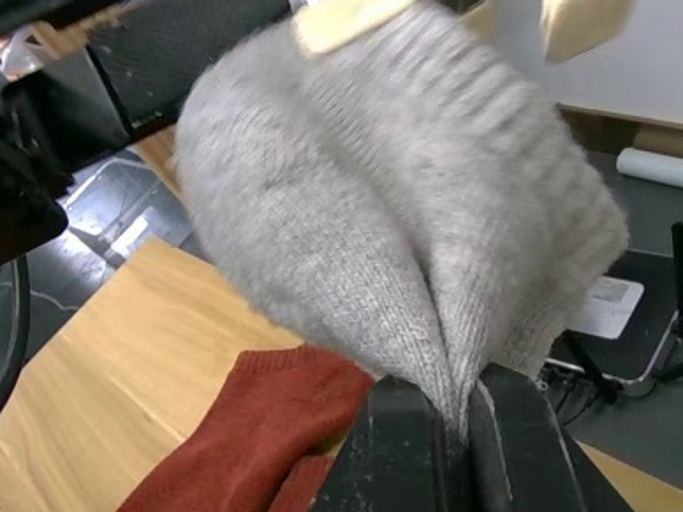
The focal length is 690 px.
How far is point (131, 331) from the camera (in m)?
0.47
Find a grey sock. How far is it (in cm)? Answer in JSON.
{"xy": [400, 190], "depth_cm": 10.4}
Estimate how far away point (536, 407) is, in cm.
7.7
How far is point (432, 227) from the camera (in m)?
0.10
